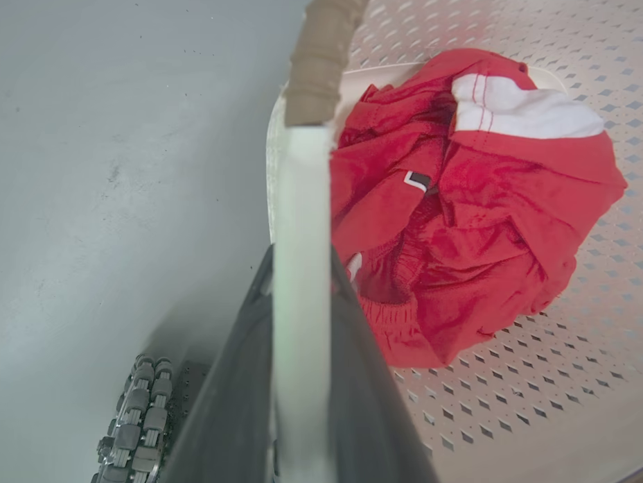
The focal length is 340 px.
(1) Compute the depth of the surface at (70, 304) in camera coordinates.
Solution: 374 mm
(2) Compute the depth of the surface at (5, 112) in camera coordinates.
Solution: 310 mm
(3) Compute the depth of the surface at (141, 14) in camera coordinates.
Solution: 321 mm
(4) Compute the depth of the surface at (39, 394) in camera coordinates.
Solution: 390 mm
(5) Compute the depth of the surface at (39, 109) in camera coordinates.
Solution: 317 mm
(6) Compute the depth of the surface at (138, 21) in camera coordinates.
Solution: 323 mm
